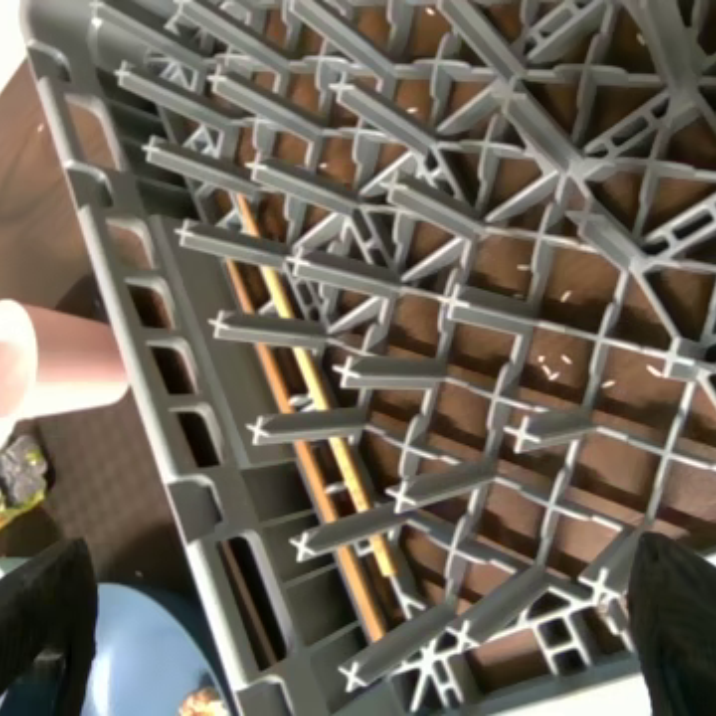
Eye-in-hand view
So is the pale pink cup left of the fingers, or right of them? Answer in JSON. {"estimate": "left"}
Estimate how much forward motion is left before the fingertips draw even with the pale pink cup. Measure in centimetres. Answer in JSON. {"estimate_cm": 28.3}
